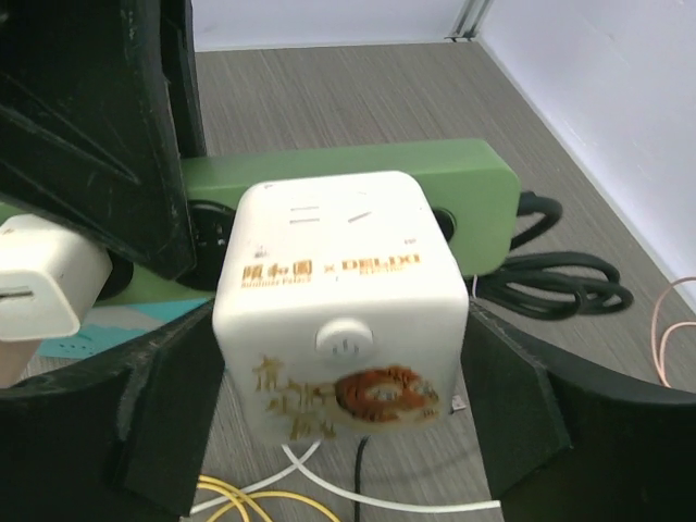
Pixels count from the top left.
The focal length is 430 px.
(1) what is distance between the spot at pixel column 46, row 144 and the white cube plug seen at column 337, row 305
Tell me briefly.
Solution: roughly 8.8 centimetres
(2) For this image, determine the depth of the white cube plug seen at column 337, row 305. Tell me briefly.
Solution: Estimated at 9.0 centimetres.
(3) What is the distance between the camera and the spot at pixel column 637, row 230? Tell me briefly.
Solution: About 50.7 centimetres.
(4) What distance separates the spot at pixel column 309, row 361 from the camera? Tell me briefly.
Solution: I'd say 9.7 centimetres.
